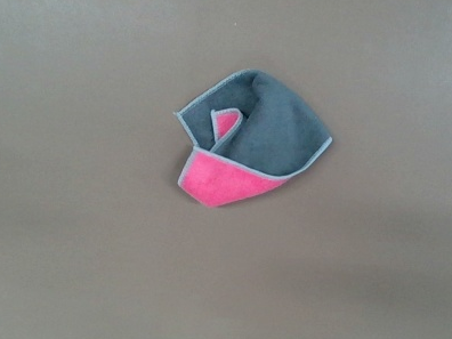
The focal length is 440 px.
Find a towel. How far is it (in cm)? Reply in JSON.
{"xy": [256, 135], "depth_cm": 54.0}
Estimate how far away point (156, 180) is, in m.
0.586
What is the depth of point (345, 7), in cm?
52.3
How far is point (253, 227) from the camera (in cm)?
59.8
